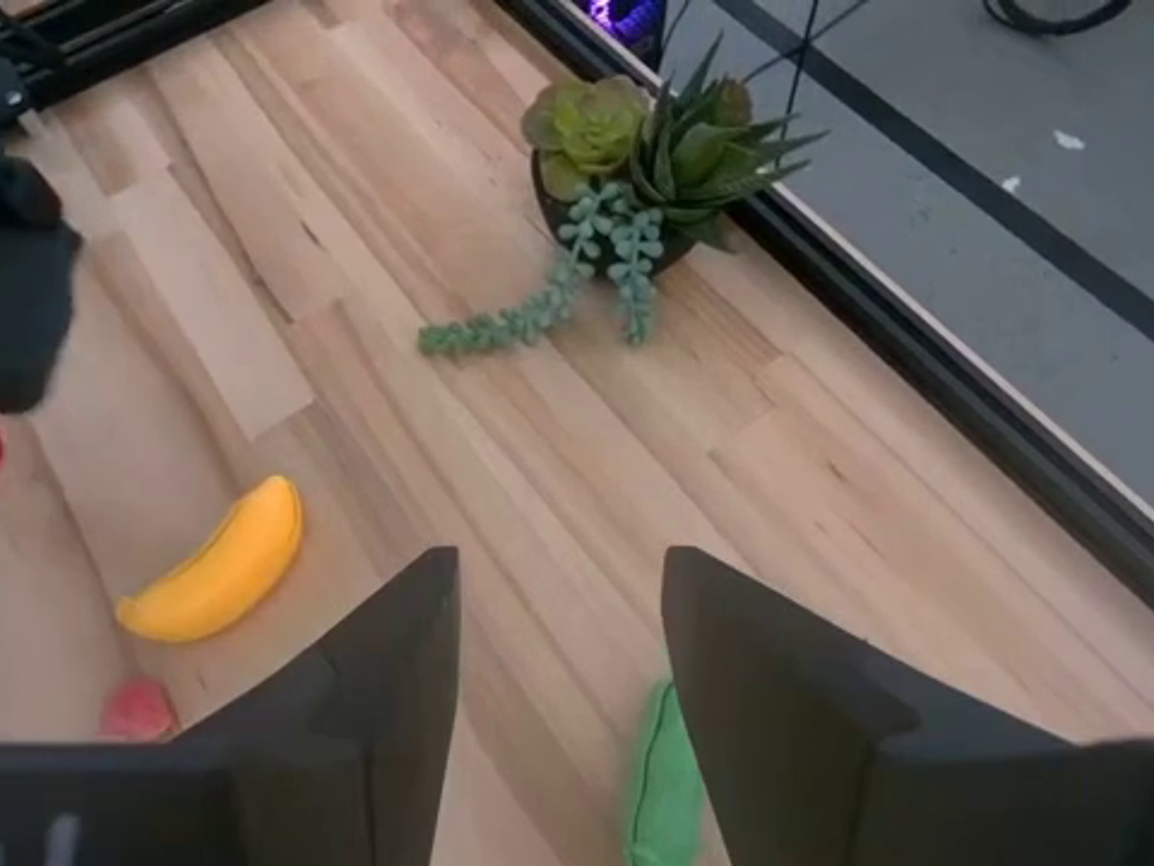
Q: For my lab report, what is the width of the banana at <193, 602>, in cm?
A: 3.3 cm.
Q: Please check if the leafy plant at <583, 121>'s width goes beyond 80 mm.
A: Nope.
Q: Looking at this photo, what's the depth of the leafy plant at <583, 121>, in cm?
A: 38.2 cm.
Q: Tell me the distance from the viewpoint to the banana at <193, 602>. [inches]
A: 13.3 in.
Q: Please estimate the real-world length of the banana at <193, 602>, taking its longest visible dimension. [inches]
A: 3.3 in.
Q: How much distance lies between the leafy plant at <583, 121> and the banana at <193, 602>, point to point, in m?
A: 0.290 m.
